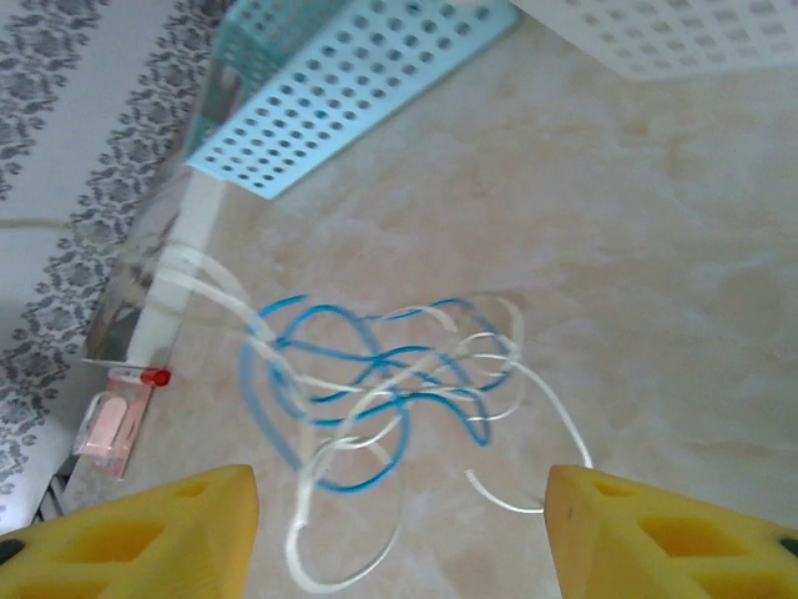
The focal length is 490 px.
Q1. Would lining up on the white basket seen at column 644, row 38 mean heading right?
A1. yes

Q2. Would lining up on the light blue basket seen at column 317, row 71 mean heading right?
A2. no

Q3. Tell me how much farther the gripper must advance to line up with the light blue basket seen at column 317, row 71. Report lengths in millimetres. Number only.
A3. 299

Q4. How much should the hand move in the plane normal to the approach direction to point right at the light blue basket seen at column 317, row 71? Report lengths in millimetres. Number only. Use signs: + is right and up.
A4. (-55, 71)

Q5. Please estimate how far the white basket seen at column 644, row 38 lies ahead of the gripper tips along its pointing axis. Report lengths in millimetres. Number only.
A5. 142

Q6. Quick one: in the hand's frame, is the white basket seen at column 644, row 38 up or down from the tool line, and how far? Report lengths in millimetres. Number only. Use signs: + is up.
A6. 83

